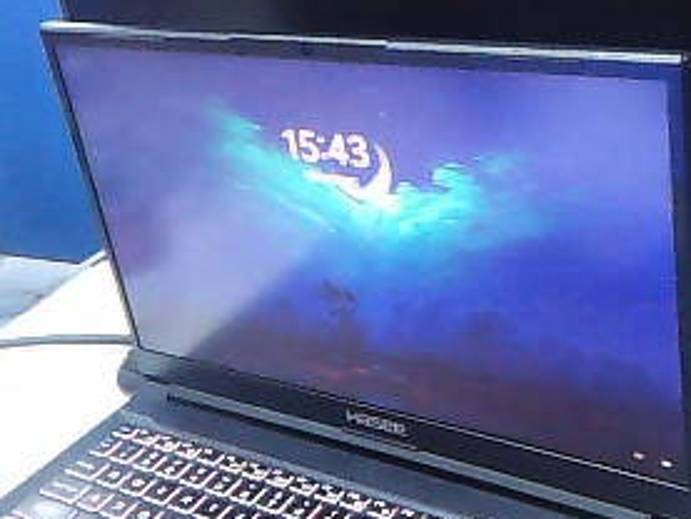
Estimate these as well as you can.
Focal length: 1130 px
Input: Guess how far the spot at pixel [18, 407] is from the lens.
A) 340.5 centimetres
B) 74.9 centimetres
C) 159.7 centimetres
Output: B
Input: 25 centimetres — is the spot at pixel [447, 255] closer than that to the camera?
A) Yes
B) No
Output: B
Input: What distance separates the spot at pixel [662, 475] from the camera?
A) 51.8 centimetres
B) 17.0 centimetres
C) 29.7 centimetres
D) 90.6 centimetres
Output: A
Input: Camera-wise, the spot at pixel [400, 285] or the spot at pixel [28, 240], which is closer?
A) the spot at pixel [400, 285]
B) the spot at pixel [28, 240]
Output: A
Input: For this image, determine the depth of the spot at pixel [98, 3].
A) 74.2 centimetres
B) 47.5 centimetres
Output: A
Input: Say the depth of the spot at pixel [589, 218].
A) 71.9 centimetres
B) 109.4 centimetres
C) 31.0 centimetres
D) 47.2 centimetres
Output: D
